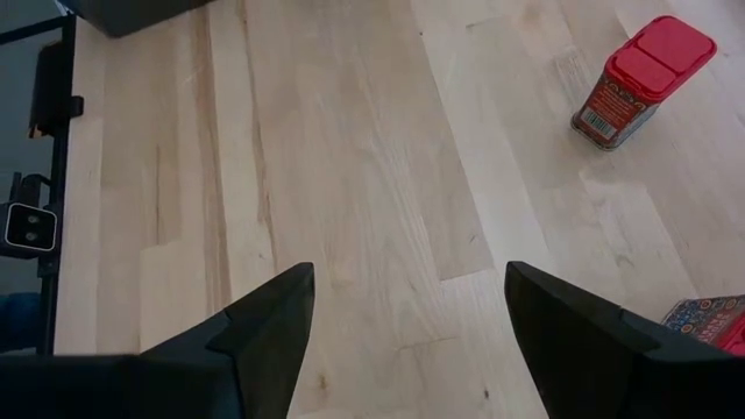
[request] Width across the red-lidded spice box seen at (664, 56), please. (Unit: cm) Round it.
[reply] approximately 5cm
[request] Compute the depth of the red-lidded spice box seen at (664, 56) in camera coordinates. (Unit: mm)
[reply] approximately 260mm
